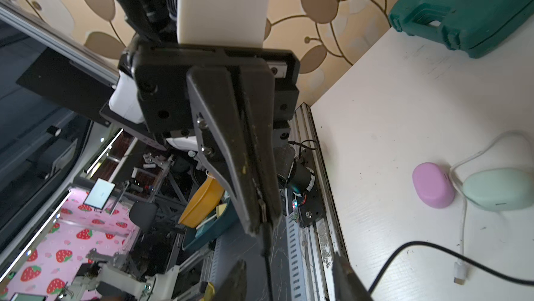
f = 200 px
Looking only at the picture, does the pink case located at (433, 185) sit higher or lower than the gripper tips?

Higher.

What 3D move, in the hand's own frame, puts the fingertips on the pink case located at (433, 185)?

7.7 inches to the right; 2.6 inches down; 6.5 inches forward.

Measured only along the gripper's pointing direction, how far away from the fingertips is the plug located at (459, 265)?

3.7 inches.

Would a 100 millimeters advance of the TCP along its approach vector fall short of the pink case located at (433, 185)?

Yes.

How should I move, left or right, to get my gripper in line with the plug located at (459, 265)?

Right.

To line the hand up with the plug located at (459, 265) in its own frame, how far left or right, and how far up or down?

7.8 inches to the right; 4.8 inches down.

